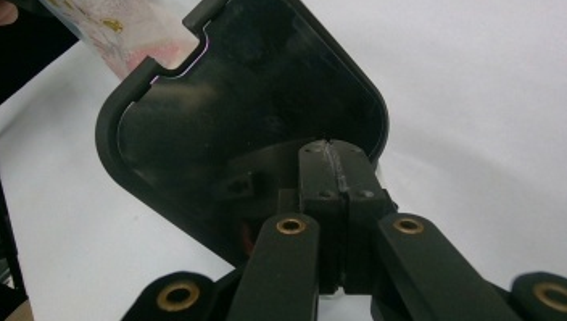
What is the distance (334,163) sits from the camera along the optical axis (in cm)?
10.0

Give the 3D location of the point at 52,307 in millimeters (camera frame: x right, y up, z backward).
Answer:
(-172, -109, -271)

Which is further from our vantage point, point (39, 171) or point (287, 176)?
point (39, 171)

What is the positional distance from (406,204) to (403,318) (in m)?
0.144

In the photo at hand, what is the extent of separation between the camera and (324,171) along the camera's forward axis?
93mm

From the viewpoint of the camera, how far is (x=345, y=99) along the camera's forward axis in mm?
133

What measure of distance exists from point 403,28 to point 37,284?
353mm

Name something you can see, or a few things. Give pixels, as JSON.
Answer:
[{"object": "lid", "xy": [242, 97]}, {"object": "pouch", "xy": [105, 0]}]

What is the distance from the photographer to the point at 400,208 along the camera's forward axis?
0.656 ft

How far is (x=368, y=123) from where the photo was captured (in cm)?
14.4

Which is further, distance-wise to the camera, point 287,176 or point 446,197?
point 446,197

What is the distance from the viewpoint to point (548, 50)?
21.0cm

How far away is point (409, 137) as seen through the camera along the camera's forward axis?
0.219 m

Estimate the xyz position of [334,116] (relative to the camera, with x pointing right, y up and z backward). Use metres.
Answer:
(0.020, 0.017, -0.133)

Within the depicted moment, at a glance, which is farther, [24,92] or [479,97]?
[24,92]

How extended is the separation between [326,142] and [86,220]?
0.258 metres

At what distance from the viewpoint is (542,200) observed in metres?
0.172

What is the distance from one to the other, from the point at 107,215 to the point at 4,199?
16.1 cm
